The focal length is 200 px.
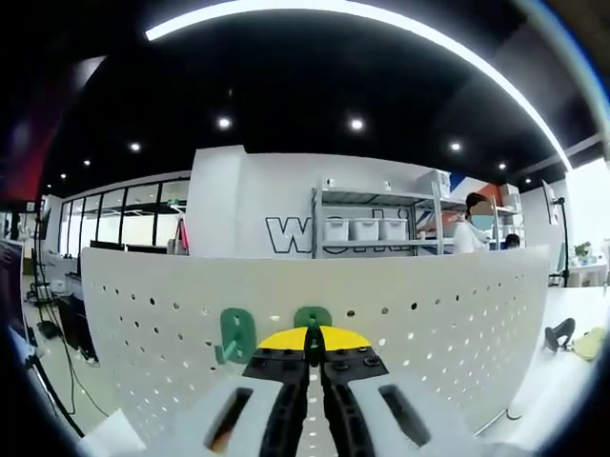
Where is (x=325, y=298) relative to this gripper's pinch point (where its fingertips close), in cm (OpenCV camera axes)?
(1.3, -0.7, 0.4)

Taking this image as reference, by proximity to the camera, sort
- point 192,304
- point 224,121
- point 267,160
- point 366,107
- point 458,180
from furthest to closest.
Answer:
point 458,180 > point 267,160 > point 366,107 > point 224,121 > point 192,304

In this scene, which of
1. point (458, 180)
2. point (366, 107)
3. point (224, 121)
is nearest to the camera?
point (224, 121)

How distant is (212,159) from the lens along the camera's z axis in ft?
7.775

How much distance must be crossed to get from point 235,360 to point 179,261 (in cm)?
8.3

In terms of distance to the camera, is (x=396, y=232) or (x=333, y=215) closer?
(x=396, y=232)

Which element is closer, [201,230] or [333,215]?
[201,230]

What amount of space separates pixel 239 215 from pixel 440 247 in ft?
8.375

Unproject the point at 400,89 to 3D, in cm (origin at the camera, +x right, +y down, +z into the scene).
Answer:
(111.7, -177.8, 182.6)

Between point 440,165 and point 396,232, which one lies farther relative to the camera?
point 440,165

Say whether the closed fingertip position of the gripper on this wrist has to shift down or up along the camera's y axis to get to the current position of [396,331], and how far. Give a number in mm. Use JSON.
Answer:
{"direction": "down", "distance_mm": 24}

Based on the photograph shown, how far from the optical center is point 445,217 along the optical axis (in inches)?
105.88

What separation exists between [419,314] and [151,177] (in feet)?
14.664

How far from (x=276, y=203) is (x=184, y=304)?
2574mm

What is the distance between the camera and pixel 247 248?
8.291 ft

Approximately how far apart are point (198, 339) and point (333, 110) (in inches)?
110.45

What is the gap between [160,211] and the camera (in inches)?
114.21

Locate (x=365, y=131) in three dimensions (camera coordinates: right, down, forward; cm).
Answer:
(80.8, -148.0, 260.3)

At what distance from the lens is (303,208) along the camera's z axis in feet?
8.711

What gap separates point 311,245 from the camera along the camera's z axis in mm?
2608

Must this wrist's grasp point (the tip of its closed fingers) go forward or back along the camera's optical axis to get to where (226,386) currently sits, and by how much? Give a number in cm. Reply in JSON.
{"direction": "back", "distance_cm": 6.6}

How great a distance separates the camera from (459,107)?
1800 mm

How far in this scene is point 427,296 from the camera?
0.437 feet

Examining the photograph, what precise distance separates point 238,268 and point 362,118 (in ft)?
9.436

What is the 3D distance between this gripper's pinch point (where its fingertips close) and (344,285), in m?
0.031

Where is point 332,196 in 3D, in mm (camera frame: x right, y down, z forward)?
(248, -412, 2237)

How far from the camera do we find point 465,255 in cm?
13.8
